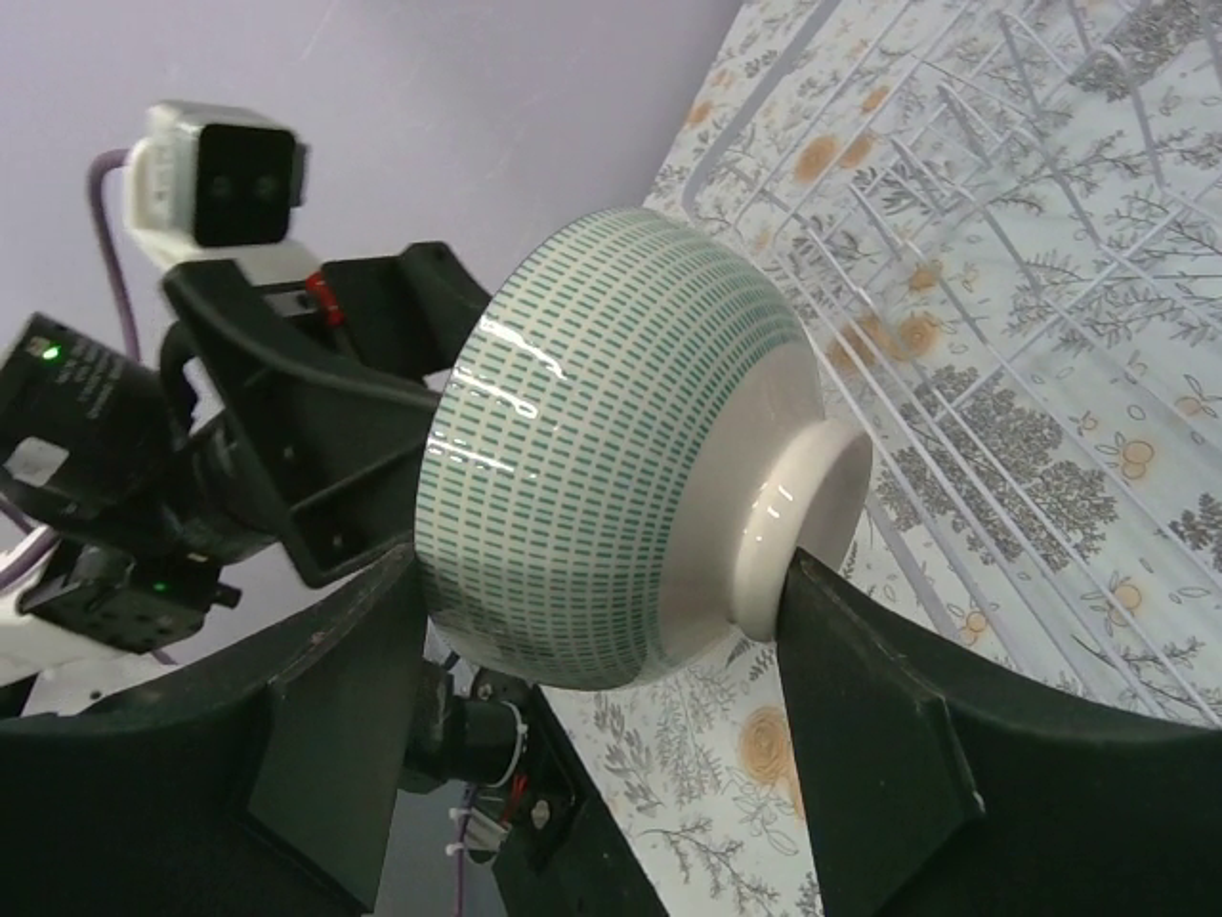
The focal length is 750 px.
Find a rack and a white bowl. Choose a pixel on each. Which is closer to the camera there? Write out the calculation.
Rack: pixel (982, 201), depth ≈ 41.1 cm
White bowl: pixel (634, 459), depth ≈ 12.6 cm
Comparison: 12.6 < 41.1
Answer: white bowl
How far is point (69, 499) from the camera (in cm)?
27.3
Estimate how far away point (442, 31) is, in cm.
68.2
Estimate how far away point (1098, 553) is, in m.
0.302
